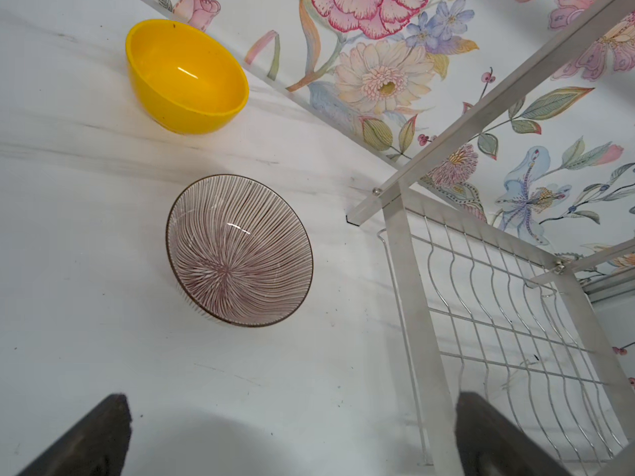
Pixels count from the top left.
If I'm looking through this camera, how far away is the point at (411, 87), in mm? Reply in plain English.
Relative to the camera, the point at (411, 87) sits at a depth of 500 mm.
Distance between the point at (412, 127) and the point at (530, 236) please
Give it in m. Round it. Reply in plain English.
A string stretched from the point at (412, 127) to the point at (530, 236) would measure 0.36 m.
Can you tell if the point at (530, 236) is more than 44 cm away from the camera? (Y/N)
Y
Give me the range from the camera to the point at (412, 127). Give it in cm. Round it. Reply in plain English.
The depth of the point at (412, 127) is 55 cm.
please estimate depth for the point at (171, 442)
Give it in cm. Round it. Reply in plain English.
The estimated depth of the point at (171, 442) from the camera is 22 cm.
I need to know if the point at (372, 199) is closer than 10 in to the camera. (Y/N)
N
